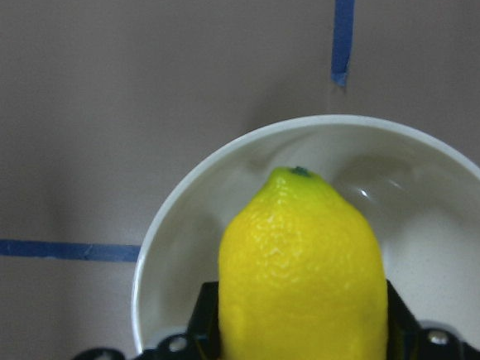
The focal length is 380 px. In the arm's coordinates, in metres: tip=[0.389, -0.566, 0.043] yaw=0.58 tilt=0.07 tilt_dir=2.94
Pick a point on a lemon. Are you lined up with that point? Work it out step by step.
Lemon: pixel (302, 281)
Spot straight below the gripper: (294, 299)
Offset right in the image ≈ 0.002 m
Offset up in the image ≈ 0.017 m
Image right, in the arm's axes = (cos(yaw), sin(yaw)) = (cos(0.58), sin(0.58)) = (0.836, 0.548)
Image up, in the arm's axes = (-sin(yaw), cos(yaw)) = (-0.548, 0.836)
Move = offset right × image right + offset up × image up = 0.002 × (0.836, 0.548) + 0.017 × (-0.548, 0.836) = (-0.008, 0.015) m
New position = tip + move = (0.389, -0.566) + (-0.008, 0.015) = (0.381, -0.551) m
Distance to move = √((-0.008)² + 0.015²) = 0.017 m
Lined up (within 0.02 m)? 0.017 < 0.02, so yes
